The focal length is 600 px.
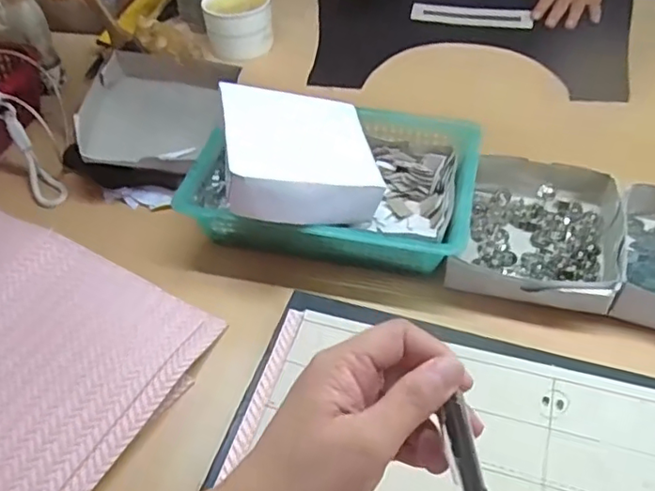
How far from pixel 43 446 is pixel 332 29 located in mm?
626

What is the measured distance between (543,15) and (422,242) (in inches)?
18.97

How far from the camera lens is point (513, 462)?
0.38 m

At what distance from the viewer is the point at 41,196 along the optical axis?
0.59 m

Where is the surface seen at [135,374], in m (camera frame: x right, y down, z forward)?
(-0.146, 0.098, 0.445)

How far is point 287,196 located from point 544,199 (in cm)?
25.5

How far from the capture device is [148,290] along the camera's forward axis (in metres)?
0.50

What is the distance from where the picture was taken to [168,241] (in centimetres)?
56.5

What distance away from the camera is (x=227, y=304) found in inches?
19.68

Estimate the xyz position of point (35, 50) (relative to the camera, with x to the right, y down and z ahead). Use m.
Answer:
(-0.324, -0.216, 0.660)

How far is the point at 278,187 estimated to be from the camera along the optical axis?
1.508 ft

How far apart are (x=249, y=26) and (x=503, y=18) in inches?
13.26

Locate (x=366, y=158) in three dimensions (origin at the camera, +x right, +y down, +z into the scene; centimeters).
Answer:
(3.3, -7.4, 51.5)

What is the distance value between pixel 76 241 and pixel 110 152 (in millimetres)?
116

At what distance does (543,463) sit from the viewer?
37.7 cm

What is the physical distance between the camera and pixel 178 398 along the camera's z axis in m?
0.44

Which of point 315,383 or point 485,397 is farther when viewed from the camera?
point 485,397

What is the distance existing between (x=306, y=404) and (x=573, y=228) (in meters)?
0.37

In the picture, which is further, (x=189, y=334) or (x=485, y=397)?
(x=189, y=334)

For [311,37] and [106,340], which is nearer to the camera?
[106,340]

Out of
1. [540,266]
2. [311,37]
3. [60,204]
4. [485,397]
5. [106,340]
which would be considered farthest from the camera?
[311,37]

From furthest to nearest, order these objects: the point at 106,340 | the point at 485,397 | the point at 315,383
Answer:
the point at 106,340 → the point at 485,397 → the point at 315,383

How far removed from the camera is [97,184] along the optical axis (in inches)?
23.84
